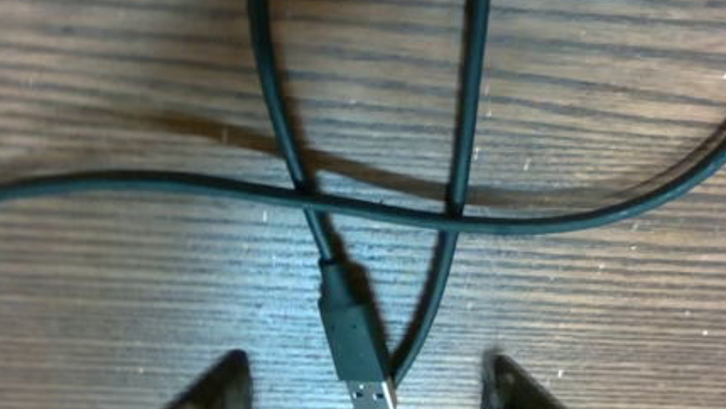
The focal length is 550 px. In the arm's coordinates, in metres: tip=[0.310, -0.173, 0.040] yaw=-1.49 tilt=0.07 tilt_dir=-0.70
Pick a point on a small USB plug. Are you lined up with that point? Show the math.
Small USB plug: pixel (348, 318)
Spot straight below the gripper: (358, 244)
Error right in the picture ≈ -0.002 m
Error up in the picture ≈ -0.017 m
Picture right, in the arm's axes = (cos(yaw), sin(yaw)) = (cos(-1.49), sin(-1.49)) = (0.081, -0.997)
Picture up, in the arm's axes = (-sin(yaw), cos(yaw)) = (0.997, 0.081)
Move = error right · picture right + error up · picture up = -0.002 · (0.081, -0.997) + (-0.017) · (0.997, 0.081) = (-0.017, 0.001) m
New position = tip + move = (0.310, -0.173) + (-0.017, 0.001) = (0.293, -0.172) m
Length of the move = √((-0.017)² + 0.001²) = 0.017 m
Lined up (within 0.02 m)? 0.017 < 0.02, so yes
